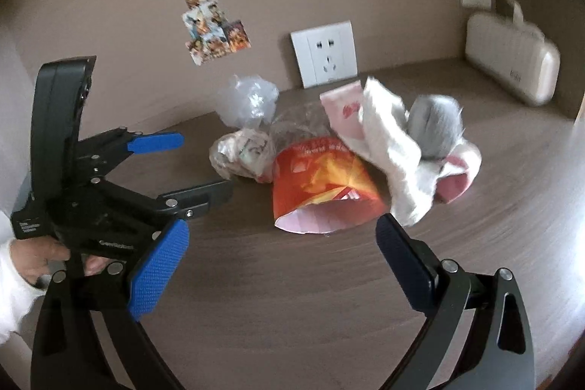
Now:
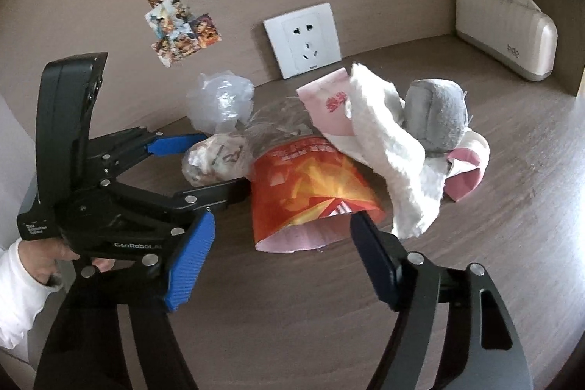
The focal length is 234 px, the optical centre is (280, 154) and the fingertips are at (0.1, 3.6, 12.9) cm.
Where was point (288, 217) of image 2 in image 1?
[307, 198]
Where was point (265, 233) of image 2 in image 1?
[286, 210]
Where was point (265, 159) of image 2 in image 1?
[290, 151]
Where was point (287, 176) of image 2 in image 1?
[308, 166]
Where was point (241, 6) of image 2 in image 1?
[271, 18]
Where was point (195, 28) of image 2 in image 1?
[228, 33]
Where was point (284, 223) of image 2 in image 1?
[304, 202]
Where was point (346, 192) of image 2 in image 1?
[355, 183]
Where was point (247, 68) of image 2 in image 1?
[272, 74]
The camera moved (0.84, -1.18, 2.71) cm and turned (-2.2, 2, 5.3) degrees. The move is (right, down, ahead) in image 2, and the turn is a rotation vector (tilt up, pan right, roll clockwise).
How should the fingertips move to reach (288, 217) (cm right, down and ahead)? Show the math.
In image 1: (307, 198)
Lens distortion: too large to triangulate
Depth by eye ≈ 11.2 cm
Right of the camera = (x − centre x) × depth ÷ focal length = (288 − 280) × 11.2 ÷ 234 = 0.4 cm
Down from the camera = (y − centre y) × depth ÷ focal length = (217 − 154) × 11.2 ÷ 234 = 3.0 cm
Offset = (right, down, depth) − fingertips = (0.4, 3.0, 11.2) − (0.1, 3.6, 12.9) = (0.3, -0.6, -1.7) cm
Between the fingers? yes
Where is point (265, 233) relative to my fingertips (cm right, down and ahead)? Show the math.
In image 1: (286, 210)
Lens distortion: small
Corrected for the turn = (286, 210) rotated by (2.2, -2, -5.3) degrees = (283, 200)
Parallax in y = 200 − 233 = -33 px
Pixels from centre = 200 − 154 = 46 px
Depth = (focal length × move down − pixels from centre × move ahead) ÷ parallax = (234 × (-1.18) − 46 × 2.71) ÷ (-33) = (-276.12 − 124.66) ÷ (-33) = -400.78 ÷ (-33) = 12.1 cm
Right of the camera ≈ -0.8 cm
Down from the camera ≈ 4.3 cm
Offset = (right, down, depth) − fingertips = (-0.8, 4.3, 12.1) − (0.1, 3.6, 12.9) = (-0.9, 0.7, -0.8) cm
Between the fingers? yes
